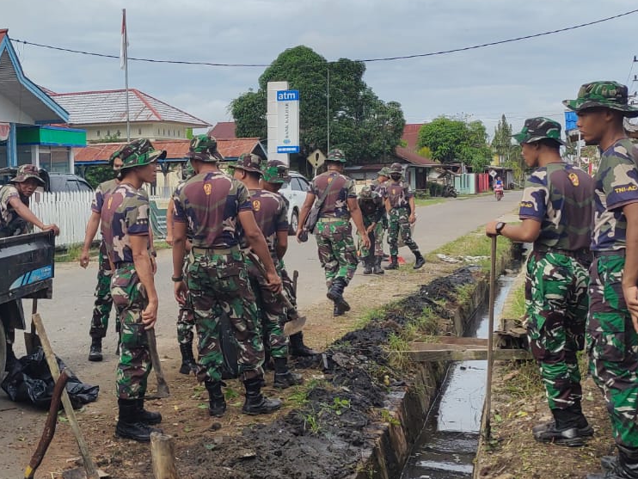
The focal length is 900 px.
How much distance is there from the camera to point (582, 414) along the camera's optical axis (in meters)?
6.16

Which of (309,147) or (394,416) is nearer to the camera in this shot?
(394,416)

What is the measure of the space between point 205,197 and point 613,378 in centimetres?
291

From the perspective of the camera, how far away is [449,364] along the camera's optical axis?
1146 centimetres

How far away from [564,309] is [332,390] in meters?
2.33

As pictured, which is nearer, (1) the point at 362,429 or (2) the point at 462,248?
(1) the point at 362,429

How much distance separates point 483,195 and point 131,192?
7263cm

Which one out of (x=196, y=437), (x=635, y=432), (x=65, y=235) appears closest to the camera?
(x=635, y=432)

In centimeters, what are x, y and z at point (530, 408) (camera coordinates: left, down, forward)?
(-158, 129, 728)

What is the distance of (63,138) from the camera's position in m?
24.2

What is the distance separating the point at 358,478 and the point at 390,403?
1.97m

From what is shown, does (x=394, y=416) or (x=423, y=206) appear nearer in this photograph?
(x=394, y=416)

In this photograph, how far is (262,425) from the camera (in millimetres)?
6385

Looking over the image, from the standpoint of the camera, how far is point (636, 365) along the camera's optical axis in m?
5.01

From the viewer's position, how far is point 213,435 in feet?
20.2

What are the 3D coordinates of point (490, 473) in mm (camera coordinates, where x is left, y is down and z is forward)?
(-1032, 1440, 5829)

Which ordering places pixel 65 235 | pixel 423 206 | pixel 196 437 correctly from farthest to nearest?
1. pixel 423 206
2. pixel 65 235
3. pixel 196 437

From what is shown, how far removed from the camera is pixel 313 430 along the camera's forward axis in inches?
250

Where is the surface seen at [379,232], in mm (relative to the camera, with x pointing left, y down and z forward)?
(-1012, -124, 16112)

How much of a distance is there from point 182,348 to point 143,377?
232cm

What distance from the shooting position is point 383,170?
1630 cm

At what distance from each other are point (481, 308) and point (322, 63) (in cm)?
3988

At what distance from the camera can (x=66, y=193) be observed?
825 inches
